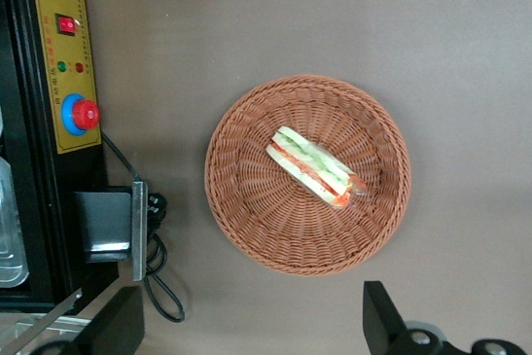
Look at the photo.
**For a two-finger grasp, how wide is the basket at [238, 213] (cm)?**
29 centimetres

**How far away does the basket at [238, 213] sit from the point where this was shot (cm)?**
58 centimetres

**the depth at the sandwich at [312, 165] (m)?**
0.49 metres

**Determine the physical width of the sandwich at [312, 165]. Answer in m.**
0.05 metres

